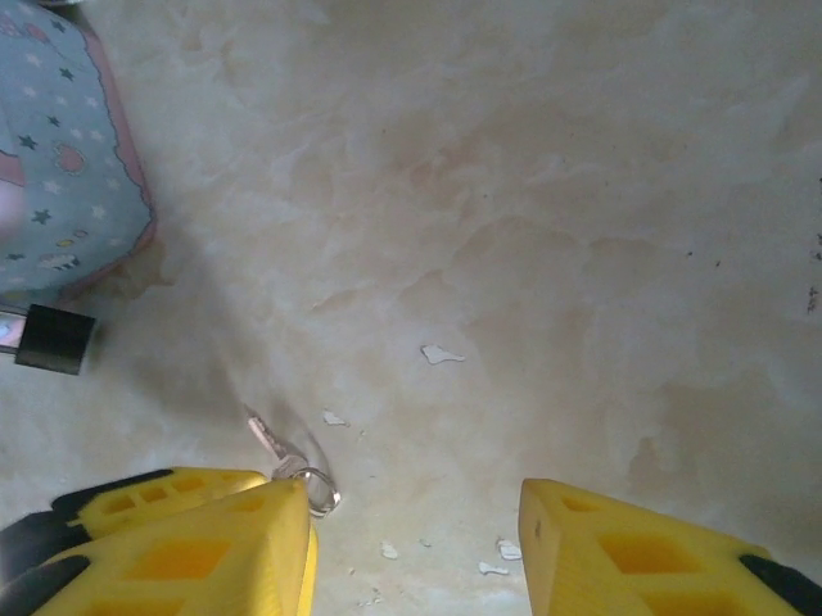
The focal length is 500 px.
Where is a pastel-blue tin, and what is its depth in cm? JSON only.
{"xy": [58, 168], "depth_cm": 20.4}
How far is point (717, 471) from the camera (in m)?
0.15
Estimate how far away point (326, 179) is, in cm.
20.4
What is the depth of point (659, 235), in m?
0.15
